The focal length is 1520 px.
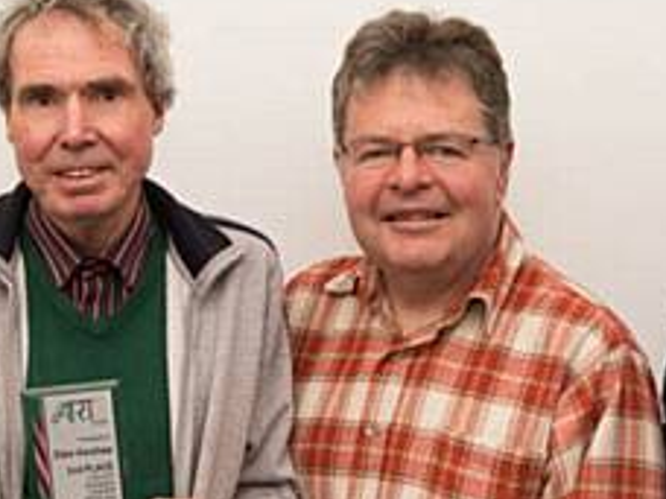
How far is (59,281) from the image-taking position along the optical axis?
178cm

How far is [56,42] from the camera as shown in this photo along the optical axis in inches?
69.3

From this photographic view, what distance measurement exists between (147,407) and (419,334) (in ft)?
1.16

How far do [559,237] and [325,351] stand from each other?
476 mm

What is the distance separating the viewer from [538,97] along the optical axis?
224cm

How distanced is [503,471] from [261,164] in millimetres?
689

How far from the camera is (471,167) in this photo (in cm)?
182

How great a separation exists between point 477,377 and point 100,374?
1.48ft

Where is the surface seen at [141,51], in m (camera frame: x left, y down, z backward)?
(0.22, -0.23, -1.80)

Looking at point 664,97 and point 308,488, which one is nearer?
point 308,488

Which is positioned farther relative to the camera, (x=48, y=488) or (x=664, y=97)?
(x=664, y=97)

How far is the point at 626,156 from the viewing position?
7.34 ft

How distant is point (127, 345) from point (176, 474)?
16 centimetres

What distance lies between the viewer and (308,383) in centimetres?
194

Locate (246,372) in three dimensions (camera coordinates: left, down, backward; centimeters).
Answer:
(10, 15, -181)

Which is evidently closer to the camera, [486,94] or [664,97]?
[486,94]

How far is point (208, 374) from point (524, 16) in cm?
78

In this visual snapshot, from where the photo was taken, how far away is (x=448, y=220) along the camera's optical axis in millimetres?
1816

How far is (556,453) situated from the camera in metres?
1.77

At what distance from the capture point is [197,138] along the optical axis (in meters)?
2.26

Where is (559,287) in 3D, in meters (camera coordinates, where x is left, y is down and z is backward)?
(-0.28, 0.05, -1.88)
